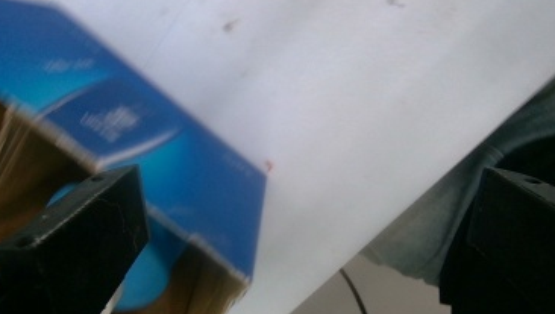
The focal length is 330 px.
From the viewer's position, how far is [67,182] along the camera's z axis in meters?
0.28

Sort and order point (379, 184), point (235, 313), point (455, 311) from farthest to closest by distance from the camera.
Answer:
point (455, 311) → point (235, 313) → point (379, 184)

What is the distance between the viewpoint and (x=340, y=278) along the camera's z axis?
112.2cm

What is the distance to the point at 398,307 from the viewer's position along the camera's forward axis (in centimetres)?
116.9

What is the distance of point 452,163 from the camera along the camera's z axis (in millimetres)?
338

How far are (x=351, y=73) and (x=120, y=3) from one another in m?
0.22

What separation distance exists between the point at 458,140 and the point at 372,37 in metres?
0.14

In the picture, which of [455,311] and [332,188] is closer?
[332,188]

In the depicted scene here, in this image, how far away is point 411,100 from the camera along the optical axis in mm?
317

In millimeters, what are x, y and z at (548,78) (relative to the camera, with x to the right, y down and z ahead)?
(253, -74, 309)

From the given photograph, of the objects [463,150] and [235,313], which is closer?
[463,150]

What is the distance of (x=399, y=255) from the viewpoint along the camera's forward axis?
1.572ft

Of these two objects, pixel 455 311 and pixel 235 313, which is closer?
pixel 235 313

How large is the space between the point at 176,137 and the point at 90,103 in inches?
2.69

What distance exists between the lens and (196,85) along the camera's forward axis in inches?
12.36

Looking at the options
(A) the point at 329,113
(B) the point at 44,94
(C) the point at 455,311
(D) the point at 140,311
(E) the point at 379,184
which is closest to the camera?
(B) the point at 44,94

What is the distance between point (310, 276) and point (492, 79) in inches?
11.03

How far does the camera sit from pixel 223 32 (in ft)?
0.98

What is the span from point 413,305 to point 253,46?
1.19 meters

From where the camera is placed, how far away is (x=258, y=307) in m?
0.40

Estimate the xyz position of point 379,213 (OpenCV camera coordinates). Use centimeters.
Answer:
(11.2, 6.1, 35.8)

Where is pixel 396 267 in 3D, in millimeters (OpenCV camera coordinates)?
(181, 169, 497)

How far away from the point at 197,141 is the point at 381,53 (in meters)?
0.18
